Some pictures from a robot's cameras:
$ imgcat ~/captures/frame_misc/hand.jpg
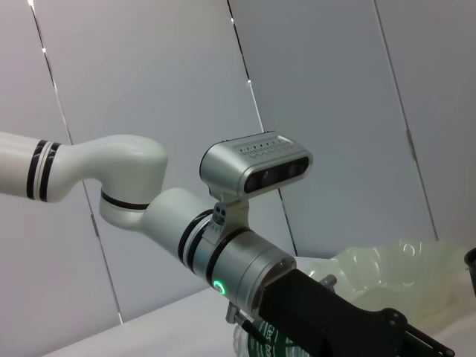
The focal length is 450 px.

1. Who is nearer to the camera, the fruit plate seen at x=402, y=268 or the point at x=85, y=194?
fruit plate seen at x=402, y=268
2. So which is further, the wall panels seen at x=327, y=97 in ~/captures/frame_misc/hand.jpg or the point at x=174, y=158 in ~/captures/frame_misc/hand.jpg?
point at x=174, y=158 in ~/captures/frame_misc/hand.jpg
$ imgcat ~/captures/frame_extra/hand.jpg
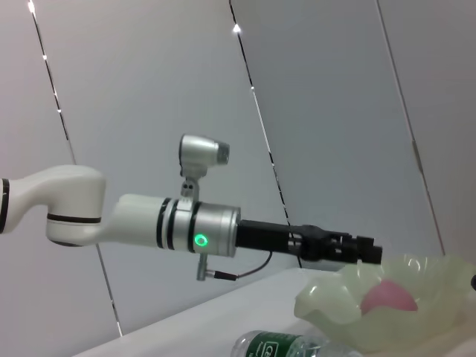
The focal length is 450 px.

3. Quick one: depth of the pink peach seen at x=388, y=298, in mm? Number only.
524
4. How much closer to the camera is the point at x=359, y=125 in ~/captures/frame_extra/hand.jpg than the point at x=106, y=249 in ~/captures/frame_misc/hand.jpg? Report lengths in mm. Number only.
130
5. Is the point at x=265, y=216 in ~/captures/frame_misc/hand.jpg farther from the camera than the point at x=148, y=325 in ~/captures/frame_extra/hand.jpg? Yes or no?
Yes.
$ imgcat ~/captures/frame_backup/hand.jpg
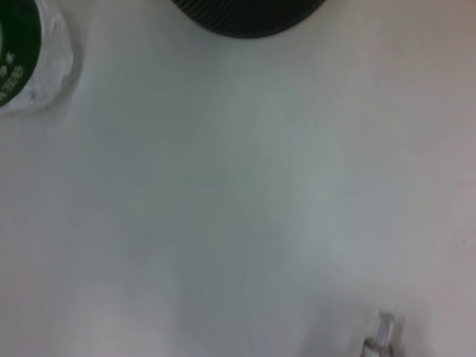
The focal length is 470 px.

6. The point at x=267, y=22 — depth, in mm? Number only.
175
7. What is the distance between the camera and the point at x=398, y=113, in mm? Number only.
179
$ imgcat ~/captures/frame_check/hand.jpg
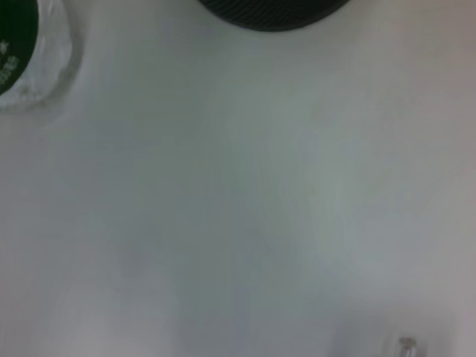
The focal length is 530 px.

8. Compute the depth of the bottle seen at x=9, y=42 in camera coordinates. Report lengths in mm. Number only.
172
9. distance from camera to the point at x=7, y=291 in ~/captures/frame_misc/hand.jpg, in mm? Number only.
777
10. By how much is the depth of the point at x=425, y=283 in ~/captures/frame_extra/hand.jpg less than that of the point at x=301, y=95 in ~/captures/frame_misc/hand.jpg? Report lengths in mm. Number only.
263
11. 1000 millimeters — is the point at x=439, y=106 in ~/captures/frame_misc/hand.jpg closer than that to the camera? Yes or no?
Yes.
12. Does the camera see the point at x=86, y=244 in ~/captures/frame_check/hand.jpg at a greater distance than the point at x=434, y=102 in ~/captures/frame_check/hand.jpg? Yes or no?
Yes.
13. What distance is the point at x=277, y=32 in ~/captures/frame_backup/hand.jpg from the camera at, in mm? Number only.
186
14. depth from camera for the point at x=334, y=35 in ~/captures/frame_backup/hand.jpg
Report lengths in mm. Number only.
184
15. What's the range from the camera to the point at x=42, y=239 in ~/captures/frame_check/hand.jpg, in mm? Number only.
218
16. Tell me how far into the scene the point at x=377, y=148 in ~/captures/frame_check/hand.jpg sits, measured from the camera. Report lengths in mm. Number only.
186
